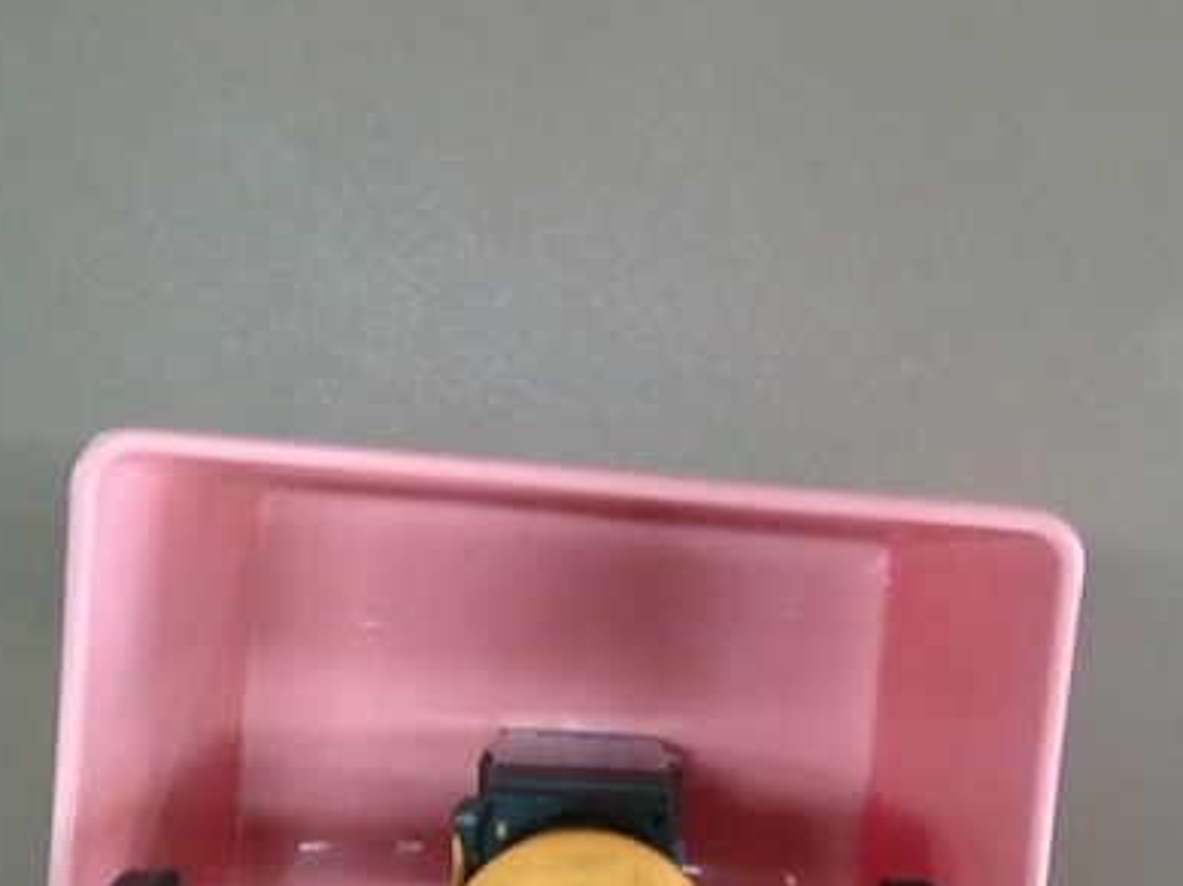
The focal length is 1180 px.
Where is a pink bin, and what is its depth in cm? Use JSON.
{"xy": [310, 626], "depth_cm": 23.6}
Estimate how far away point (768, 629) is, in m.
0.241
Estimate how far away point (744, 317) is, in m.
0.239
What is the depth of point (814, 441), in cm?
24.0
